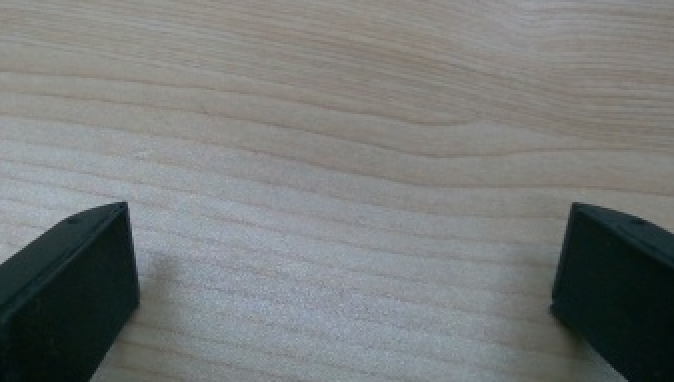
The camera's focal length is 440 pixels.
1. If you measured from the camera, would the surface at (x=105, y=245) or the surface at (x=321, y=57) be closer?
surface at (x=105, y=245)
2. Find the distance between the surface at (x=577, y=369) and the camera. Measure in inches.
3.6
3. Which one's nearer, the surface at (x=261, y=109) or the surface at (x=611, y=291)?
surface at (x=611, y=291)
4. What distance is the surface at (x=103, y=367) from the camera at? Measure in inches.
3.4
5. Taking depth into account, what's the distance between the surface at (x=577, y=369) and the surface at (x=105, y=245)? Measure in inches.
3.7
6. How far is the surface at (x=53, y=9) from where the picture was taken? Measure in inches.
5.1
